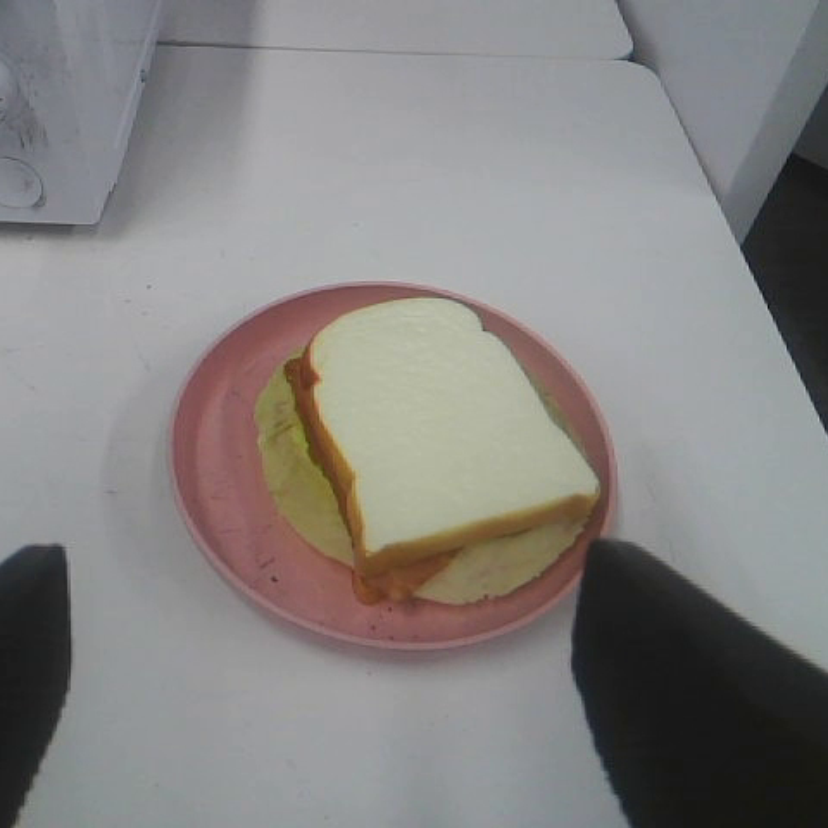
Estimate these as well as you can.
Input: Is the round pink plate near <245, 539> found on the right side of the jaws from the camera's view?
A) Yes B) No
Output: B)
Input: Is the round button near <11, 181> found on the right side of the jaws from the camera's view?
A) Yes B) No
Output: B)
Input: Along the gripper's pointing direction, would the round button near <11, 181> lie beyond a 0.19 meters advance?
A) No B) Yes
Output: B)
